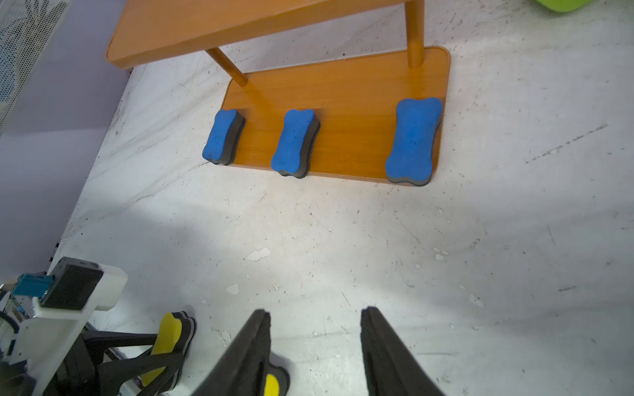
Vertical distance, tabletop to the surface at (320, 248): 0.0 centimeters
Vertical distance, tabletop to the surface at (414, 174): 3.0 centimeters
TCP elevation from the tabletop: 12.1 centimeters
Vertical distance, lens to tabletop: 21.8 centimeters
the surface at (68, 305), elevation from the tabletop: 12.1 centimeters
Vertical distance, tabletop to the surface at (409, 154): 3.1 centimeters
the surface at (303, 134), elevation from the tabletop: 3.1 centimeters
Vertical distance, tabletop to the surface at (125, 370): 7.2 centimeters
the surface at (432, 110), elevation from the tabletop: 3.1 centimeters
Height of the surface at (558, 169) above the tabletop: 0.0 centimeters
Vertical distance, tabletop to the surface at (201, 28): 14.5 centimeters
